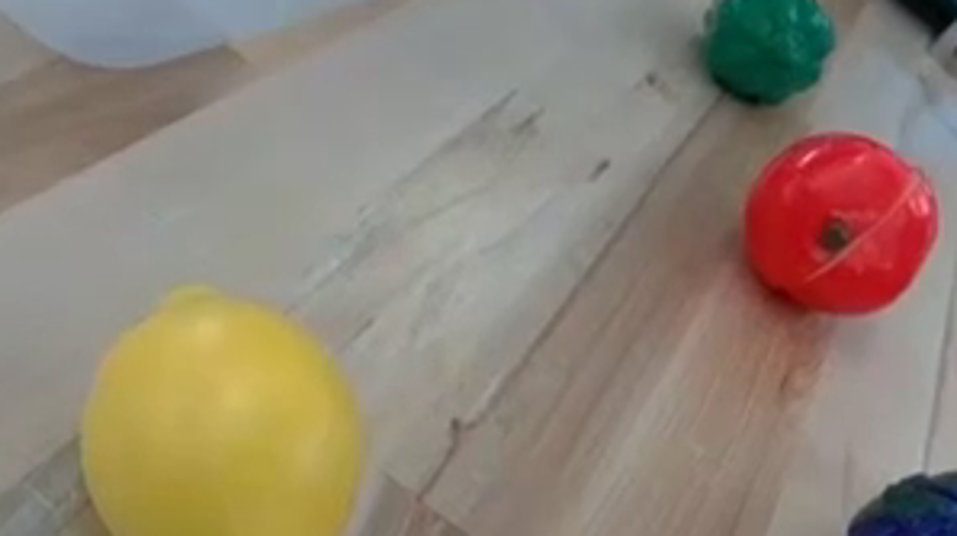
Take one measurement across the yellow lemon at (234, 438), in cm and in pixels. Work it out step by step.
True span ≈ 4.3 cm
Edge pixels: (117, 534), (331, 360)
Span in the image = sqrt((331 - 117)^2 + (534 - 360)^2) = 276 px
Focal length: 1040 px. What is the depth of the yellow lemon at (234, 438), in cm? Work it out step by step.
Distance from the camera = focal length * true span / span in the image = 1040 * 4.3 / 276 = 16.2 cm
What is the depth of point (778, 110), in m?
0.44
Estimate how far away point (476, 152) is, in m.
0.30
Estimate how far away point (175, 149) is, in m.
0.24
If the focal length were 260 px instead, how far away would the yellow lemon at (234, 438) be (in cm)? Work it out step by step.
Distance from the camera = focal length * true span / span in the image = 260 * 4.3 / 276 = 4.1 cm
